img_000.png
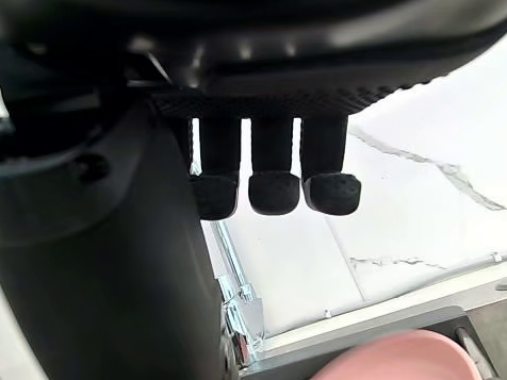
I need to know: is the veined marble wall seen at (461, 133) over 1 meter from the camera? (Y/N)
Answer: N
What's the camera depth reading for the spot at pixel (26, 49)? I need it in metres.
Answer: 0.050 meters
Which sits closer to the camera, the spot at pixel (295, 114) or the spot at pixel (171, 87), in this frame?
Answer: the spot at pixel (171, 87)
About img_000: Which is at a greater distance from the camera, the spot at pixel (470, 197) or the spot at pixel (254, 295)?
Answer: the spot at pixel (254, 295)
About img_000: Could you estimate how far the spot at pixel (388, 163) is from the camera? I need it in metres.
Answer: 0.419 meters
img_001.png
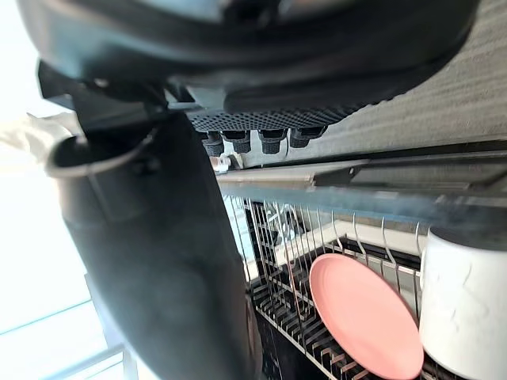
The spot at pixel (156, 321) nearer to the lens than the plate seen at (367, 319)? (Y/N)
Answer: Y
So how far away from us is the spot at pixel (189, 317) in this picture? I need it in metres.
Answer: 0.064 meters
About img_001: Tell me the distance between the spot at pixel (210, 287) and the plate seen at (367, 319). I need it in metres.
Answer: 0.436 meters
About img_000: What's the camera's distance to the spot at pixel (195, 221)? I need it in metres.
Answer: 0.069 meters
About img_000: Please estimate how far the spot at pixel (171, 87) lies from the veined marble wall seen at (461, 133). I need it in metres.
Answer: 0.423 meters
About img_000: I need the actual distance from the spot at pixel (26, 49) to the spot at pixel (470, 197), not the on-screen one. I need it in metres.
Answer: 0.437 meters
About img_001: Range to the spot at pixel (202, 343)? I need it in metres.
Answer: 0.067 meters
